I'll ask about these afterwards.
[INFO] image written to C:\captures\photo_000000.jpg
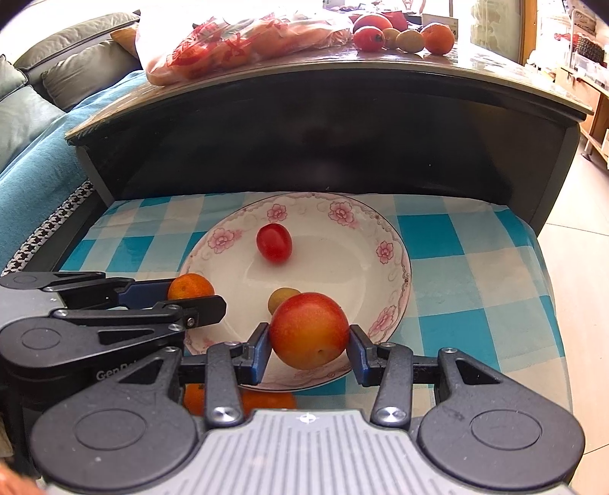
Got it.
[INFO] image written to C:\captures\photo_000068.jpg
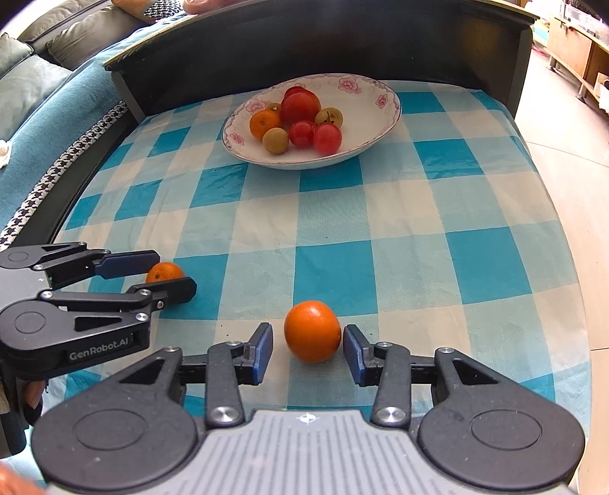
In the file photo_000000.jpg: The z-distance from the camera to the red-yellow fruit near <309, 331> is 11.9 cm.
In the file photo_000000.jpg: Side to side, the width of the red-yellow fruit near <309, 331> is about 3.6 cm.
